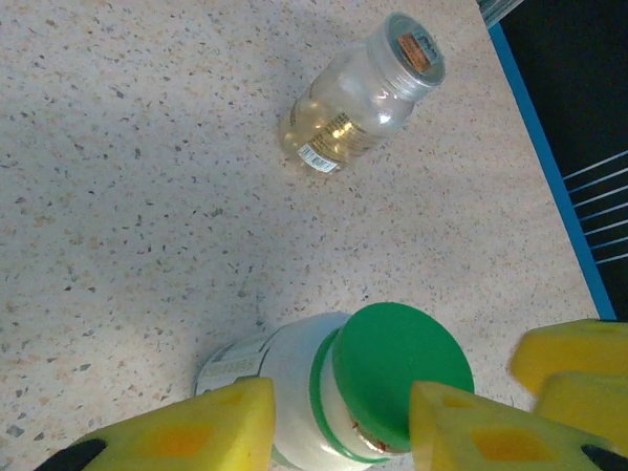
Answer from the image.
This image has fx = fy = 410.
**State the gripper-frame displacement from the fingertips to the green cap.**
13 millimeters to the right, 2 millimeters up, 17 millimeters forward

**Q: fingertip offset to the bottle located at column 362, row 99 in gripper frame?**
9 millimeters to the right, 48 millimeters up, 146 millimeters forward

